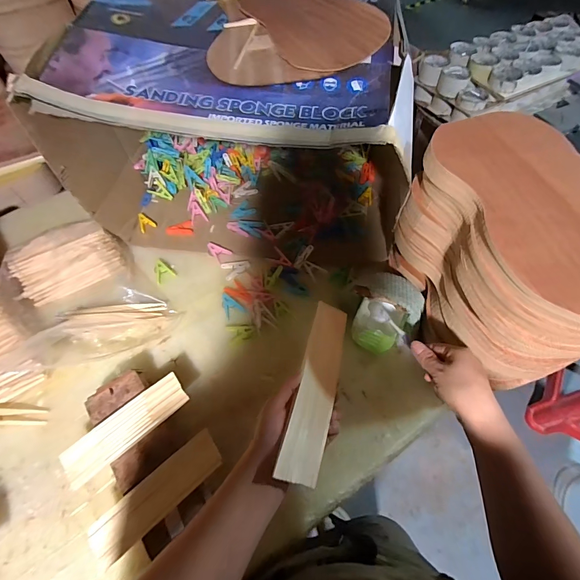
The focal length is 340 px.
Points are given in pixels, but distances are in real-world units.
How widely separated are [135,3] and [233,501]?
764 mm

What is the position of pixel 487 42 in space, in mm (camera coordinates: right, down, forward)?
(616, -772, 1020)

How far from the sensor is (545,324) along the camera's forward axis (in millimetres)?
349

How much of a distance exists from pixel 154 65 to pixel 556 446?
167.6 cm

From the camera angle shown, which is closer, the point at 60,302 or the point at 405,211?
the point at 405,211

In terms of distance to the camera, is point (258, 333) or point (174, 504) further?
point (258, 333)

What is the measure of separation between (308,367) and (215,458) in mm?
188

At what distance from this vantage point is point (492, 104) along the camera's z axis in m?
0.973

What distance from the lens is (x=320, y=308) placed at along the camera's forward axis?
1.655 feet

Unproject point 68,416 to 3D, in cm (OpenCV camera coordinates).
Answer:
(-35.4, 20.1, 56.8)

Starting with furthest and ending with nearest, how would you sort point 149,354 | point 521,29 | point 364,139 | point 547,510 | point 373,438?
1. point 521,29
2. point 149,354
3. point 373,438
4. point 364,139
5. point 547,510

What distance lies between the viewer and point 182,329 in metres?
0.645

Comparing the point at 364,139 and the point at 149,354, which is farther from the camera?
the point at 149,354

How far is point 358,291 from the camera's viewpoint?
0.569 metres

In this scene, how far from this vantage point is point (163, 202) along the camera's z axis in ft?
2.615

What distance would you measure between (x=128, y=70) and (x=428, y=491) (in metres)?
1.405

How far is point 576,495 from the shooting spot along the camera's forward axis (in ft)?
3.906

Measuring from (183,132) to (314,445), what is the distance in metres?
0.438

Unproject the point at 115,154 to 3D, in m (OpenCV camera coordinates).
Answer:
(-0.362, -0.283, 0.715)

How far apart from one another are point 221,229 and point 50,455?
0.489 meters

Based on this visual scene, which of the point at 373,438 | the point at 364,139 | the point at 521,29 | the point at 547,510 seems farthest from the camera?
the point at 521,29

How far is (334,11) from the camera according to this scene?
1.790ft

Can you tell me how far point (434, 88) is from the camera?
39.79 inches
